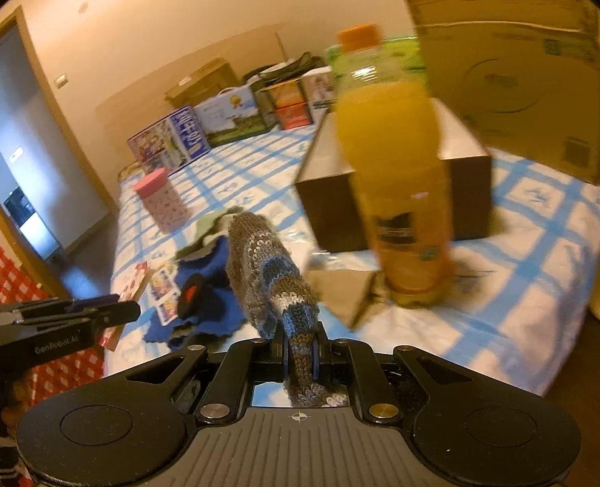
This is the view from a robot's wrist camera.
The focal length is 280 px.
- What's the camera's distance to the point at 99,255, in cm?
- Close to 212.3 centimeters.
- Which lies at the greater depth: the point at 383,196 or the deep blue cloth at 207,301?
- The deep blue cloth at 207,301 lies farther out.
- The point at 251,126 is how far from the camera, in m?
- About 1.026 meters.
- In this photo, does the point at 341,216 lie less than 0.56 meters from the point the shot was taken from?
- yes
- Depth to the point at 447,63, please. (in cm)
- Its depth is about 45.4 centimeters.
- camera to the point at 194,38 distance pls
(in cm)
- That's 146.8 centimeters.
